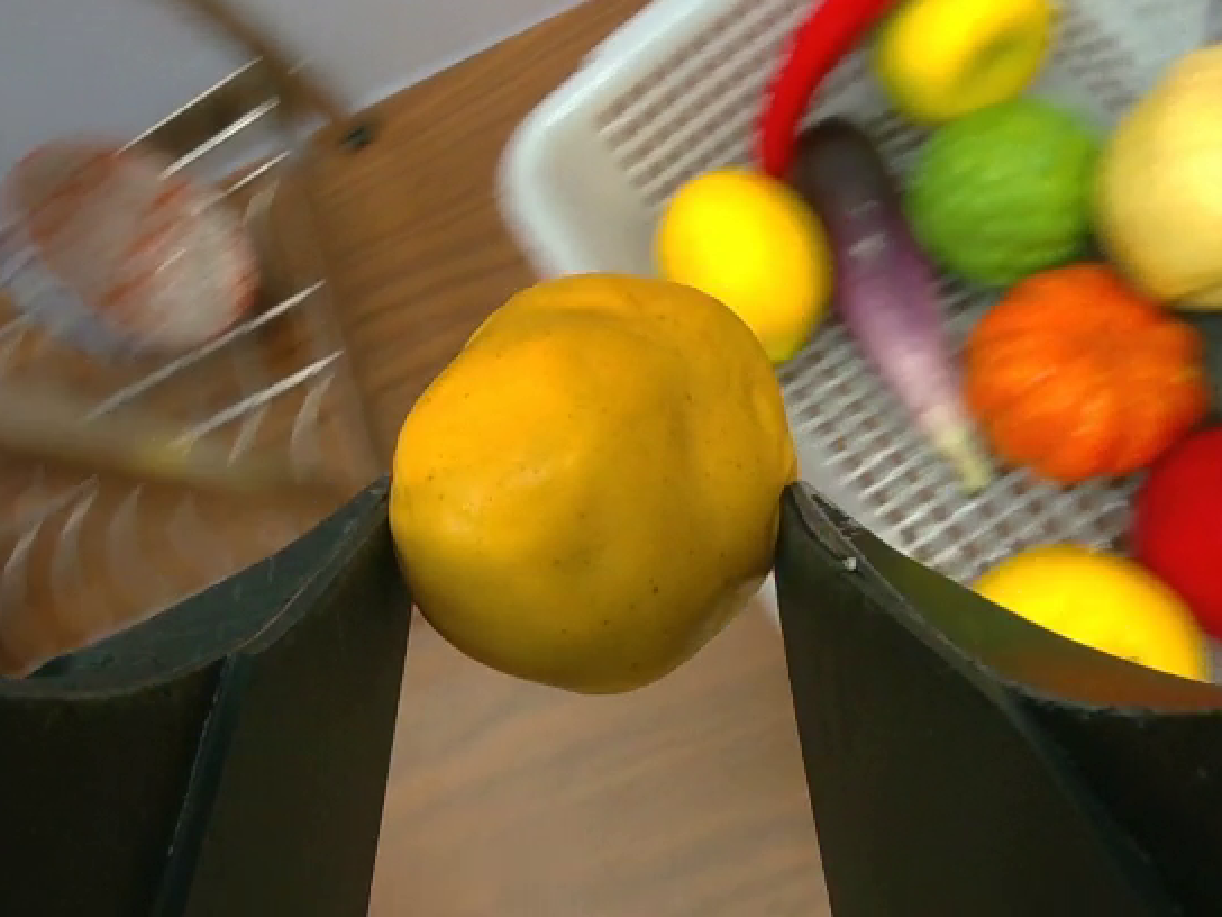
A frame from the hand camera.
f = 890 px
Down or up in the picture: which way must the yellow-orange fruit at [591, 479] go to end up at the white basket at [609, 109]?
Up
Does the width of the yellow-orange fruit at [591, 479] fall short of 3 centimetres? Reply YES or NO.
NO
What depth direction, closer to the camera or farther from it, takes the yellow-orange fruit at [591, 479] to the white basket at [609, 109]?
Farther
